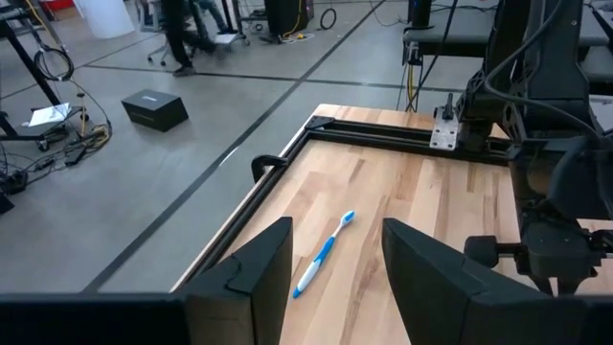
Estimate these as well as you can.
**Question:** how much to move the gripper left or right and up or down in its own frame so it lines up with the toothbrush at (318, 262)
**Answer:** 3 millimeters to the right, then 234 millimeters down.

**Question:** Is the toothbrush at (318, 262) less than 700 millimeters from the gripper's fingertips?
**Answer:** Yep.

